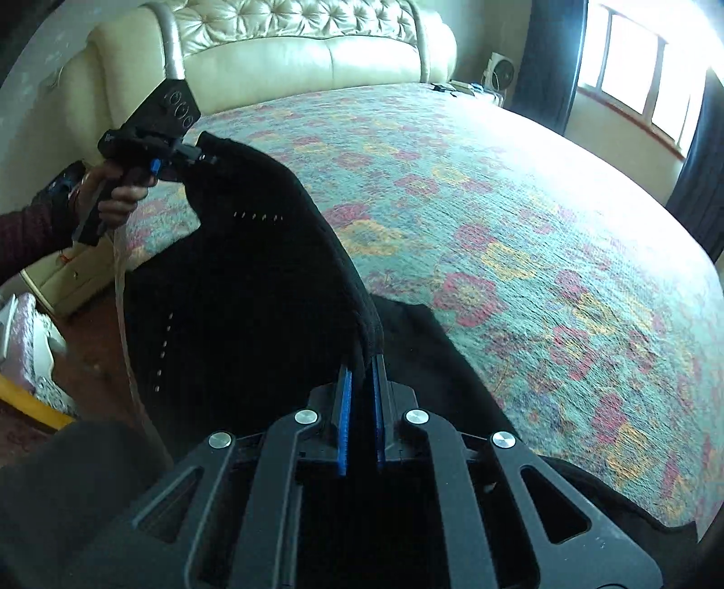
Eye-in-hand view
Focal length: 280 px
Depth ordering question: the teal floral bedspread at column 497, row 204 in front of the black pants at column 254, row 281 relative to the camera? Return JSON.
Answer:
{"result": false}
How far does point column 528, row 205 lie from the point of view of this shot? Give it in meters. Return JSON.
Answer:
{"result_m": 0.409}
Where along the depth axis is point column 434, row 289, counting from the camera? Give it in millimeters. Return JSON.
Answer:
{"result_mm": 267}
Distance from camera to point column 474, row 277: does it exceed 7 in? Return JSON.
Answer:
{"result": true}
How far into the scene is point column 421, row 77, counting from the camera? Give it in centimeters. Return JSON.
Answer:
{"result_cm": 115.6}
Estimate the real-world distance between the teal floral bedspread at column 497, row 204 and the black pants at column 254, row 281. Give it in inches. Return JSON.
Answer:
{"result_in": 14.9}
